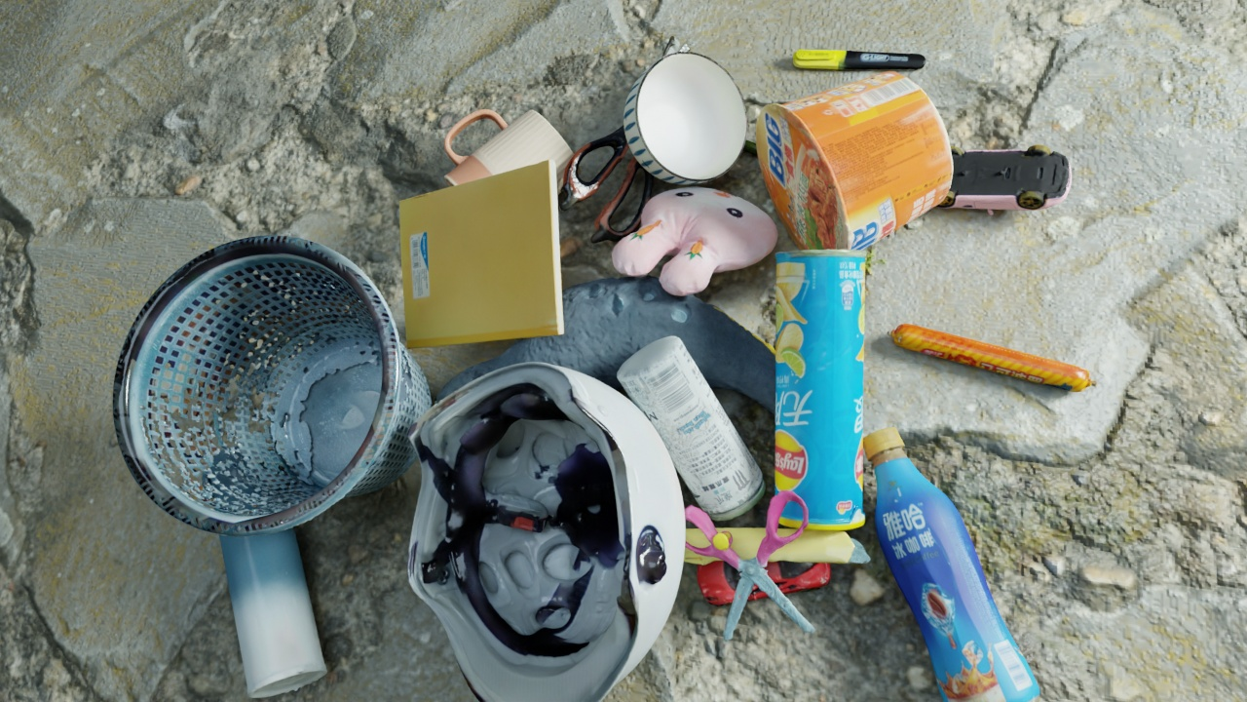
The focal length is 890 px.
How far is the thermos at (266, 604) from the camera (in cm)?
79.1
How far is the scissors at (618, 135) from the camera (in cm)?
85.1
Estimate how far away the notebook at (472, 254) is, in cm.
79.3
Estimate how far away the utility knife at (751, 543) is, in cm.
69.4
